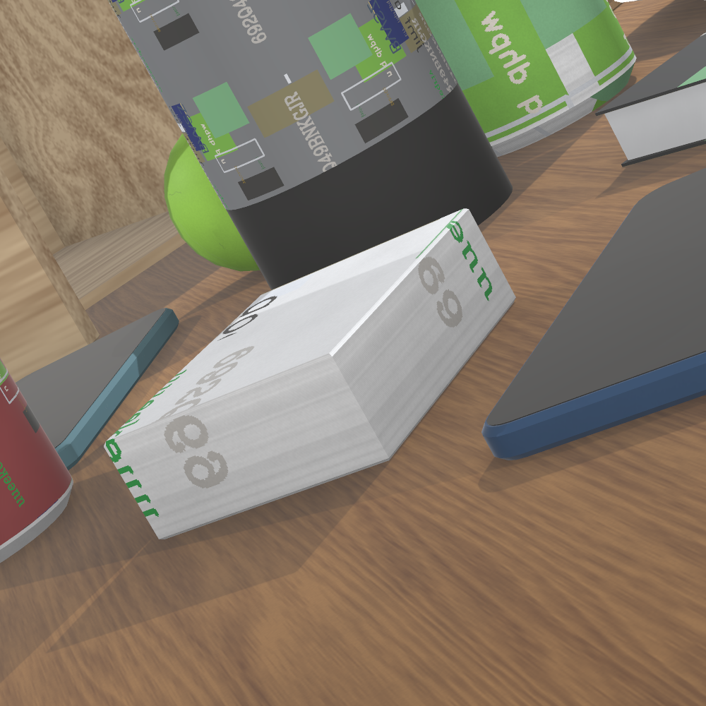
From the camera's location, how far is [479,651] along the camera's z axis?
0.32 metres

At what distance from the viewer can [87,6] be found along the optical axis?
100.6 centimetres

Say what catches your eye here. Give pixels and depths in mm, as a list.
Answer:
- phone [94,383]: 680 mm

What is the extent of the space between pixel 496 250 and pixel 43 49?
1.734 ft

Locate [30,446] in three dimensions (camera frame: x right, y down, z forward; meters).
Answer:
(-0.090, 0.026, 0.557)

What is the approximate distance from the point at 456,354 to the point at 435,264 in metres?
0.02

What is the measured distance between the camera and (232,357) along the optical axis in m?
0.49

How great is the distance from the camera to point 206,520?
0.47 meters

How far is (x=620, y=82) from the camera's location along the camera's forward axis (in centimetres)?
72.2

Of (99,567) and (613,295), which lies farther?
(99,567)

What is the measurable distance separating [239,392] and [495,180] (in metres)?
0.22

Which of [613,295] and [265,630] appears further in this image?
[613,295]

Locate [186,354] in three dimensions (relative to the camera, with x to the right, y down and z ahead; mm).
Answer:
(-58, 1, 688)

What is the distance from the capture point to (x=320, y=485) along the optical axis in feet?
1.50

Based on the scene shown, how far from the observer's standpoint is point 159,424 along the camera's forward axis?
46.8 centimetres

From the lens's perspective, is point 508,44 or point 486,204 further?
point 508,44

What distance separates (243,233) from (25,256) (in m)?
0.16

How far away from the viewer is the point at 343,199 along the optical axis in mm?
623
